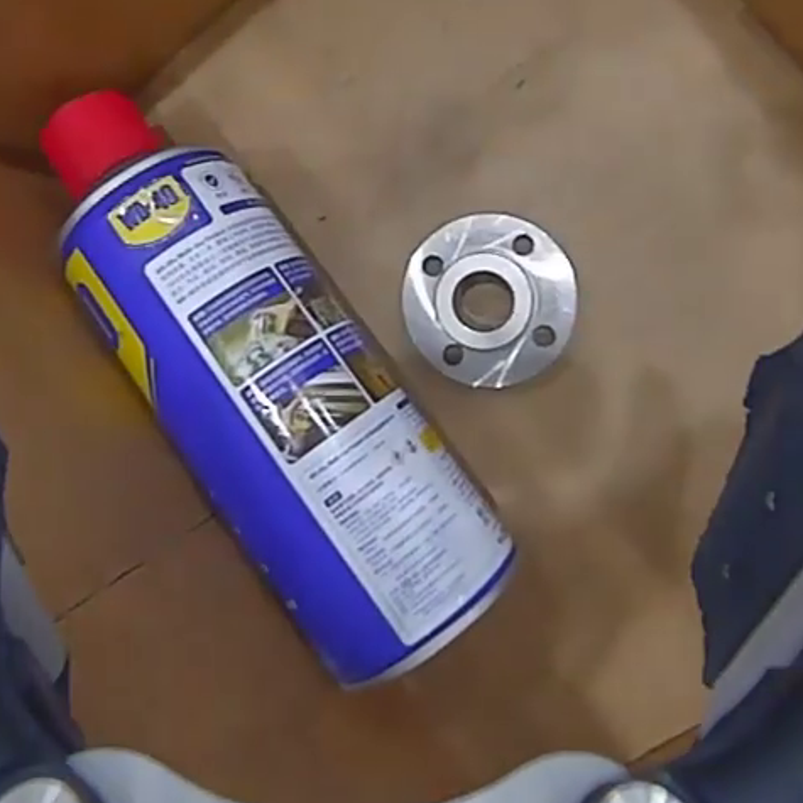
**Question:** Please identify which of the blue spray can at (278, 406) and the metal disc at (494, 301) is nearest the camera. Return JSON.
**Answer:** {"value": "blue spray can"}

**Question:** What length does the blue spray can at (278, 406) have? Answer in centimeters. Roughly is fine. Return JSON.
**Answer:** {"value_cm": 19}

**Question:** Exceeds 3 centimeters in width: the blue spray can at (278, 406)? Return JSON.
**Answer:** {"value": true}

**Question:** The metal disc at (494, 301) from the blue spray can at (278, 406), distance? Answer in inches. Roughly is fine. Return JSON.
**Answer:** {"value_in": 3}

